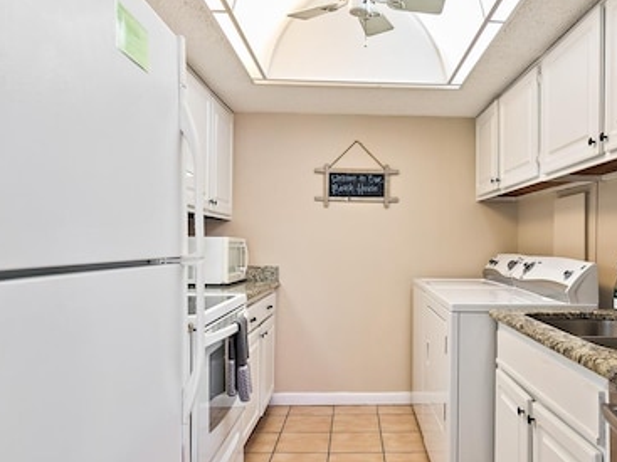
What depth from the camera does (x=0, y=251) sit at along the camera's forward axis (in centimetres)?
67

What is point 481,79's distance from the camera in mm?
2668

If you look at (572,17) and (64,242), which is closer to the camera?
(64,242)

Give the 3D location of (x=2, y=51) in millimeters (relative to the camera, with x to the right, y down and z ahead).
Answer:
(-382, -228, 675)

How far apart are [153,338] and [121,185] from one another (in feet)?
1.19

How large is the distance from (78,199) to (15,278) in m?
0.17

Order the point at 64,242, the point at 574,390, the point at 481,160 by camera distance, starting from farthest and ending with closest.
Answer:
1. the point at 481,160
2. the point at 574,390
3. the point at 64,242

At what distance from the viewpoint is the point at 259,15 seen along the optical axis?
8.75 feet

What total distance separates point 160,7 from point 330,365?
260 centimetres

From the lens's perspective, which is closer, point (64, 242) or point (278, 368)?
point (64, 242)

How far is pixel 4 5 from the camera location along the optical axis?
2.22ft

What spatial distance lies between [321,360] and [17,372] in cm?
307

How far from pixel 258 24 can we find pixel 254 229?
1.53 metres

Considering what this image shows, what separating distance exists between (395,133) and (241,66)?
53.9 inches

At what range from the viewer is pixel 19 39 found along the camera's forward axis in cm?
70

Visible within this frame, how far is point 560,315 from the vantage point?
6.23ft

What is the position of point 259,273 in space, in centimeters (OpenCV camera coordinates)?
(-34, 33, 367)

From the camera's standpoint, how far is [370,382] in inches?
140

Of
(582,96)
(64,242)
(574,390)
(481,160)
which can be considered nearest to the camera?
(64,242)

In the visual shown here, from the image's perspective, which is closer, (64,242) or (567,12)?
(64,242)

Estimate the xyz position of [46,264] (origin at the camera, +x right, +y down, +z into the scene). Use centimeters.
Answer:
(-37, 5, 75)

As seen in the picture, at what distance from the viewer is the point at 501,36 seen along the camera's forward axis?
2108mm

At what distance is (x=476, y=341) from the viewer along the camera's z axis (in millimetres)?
2045
